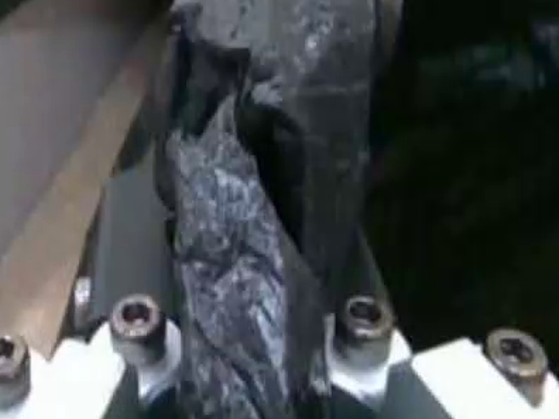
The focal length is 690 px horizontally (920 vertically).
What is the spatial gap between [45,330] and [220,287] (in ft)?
1.807

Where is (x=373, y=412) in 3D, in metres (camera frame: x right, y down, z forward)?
(0.012, 0.020, 0.097)

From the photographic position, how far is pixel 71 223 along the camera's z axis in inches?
27.59

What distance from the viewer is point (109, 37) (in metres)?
0.852

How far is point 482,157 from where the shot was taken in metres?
0.217

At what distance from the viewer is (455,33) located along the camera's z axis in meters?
0.197

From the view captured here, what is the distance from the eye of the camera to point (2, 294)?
0.626 meters

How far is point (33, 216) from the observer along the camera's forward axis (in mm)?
700

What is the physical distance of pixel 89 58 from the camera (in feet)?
2.618

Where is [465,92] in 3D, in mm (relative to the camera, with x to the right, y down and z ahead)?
(51, -25, 206)

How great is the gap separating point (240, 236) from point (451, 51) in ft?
0.402

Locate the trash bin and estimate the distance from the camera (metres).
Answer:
(542, 45), 0.206 metres

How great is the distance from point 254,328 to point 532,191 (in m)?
0.158

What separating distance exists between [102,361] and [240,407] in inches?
0.71

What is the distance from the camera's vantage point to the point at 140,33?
96.7 cm
